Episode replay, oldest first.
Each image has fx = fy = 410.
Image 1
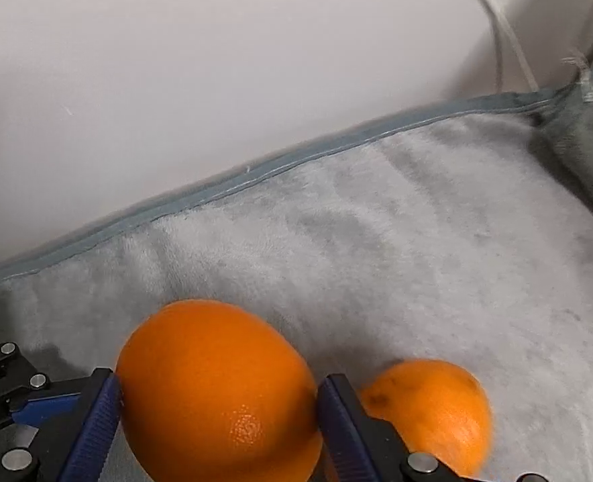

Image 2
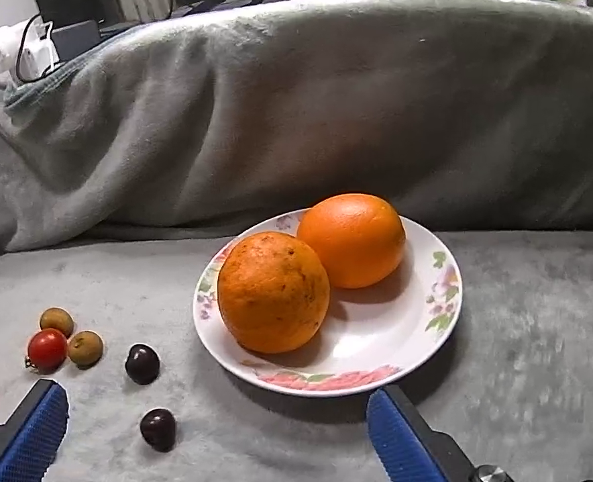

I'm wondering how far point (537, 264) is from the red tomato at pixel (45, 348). 0.392 m
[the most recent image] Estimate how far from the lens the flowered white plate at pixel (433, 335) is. 0.227 m
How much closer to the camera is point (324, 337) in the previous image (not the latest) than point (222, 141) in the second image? 0.129 m
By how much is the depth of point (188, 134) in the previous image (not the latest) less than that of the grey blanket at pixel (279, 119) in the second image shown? 0.103 m
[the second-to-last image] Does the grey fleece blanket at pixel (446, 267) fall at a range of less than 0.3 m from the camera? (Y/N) Y
